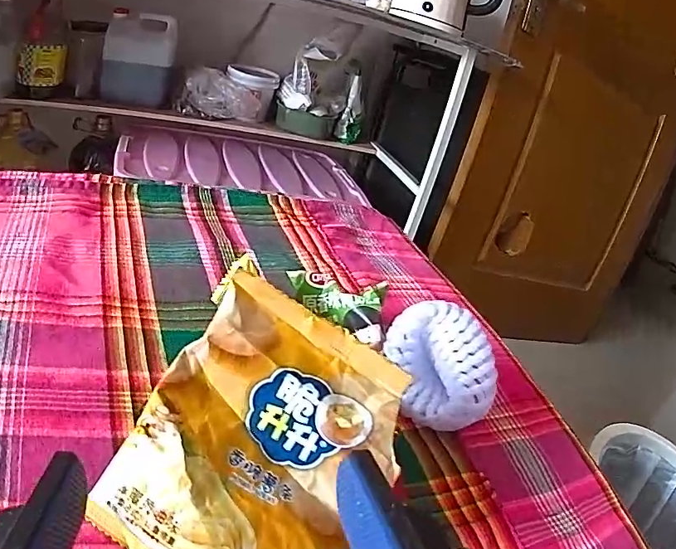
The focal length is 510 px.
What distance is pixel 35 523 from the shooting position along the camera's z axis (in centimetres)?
7.0

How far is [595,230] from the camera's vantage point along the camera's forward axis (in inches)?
53.96

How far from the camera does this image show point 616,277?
5.009ft

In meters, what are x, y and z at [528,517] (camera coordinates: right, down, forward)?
(0.105, 0.118, 0.230)

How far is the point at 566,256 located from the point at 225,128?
99.3 centimetres

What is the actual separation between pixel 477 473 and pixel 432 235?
3.354 feet

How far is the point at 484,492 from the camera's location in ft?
0.765

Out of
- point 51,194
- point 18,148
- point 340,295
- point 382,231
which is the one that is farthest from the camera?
point 18,148

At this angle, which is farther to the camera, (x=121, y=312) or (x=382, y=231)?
(x=382, y=231)

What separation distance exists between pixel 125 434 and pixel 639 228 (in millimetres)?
1665

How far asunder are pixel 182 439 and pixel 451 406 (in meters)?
0.139

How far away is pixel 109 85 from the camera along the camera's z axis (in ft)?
3.311

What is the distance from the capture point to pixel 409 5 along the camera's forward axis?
0.854 metres

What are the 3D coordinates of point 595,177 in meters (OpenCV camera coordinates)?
(0.723, -0.275, 1.263)

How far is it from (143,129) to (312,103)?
15.62 inches

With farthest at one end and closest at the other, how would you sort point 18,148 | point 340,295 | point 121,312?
point 18,148, point 340,295, point 121,312

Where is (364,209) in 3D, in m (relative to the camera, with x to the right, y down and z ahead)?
(0.027, -0.063, 0.500)

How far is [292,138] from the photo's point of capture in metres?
1.170

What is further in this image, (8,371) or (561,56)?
(561,56)

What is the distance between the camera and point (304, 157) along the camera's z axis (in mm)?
1236

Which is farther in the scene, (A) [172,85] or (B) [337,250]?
(A) [172,85]

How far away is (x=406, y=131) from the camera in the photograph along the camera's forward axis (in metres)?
1.218

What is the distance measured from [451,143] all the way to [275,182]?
43.6 centimetres
